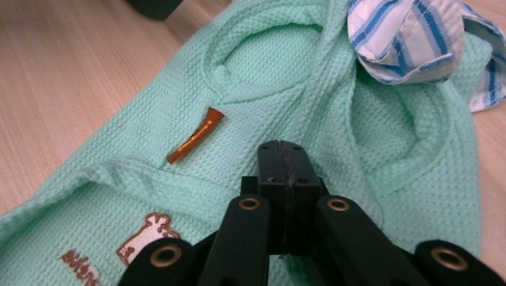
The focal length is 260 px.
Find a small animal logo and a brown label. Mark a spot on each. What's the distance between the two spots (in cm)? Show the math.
Small animal logo: pixel (155, 230), depth ≈ 10.9 cm
Brown label: pixel (215, 116), depth ≈ 12.1 cm
Gap across the image ≈ 5.5 cm
Depth gap = 12.1 − 10.9 = 1.2 cm
Distance = √(gap across the image² + depth gap²) = √(5.5² + 1.2²) = 5.6 cm
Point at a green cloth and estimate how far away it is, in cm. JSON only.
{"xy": [266, 67], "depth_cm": 14.1}
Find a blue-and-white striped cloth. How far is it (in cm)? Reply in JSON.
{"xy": [405, 32], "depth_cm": 9.6}
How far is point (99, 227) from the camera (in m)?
0.112
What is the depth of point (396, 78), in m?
0.101
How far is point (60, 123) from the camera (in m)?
0.138
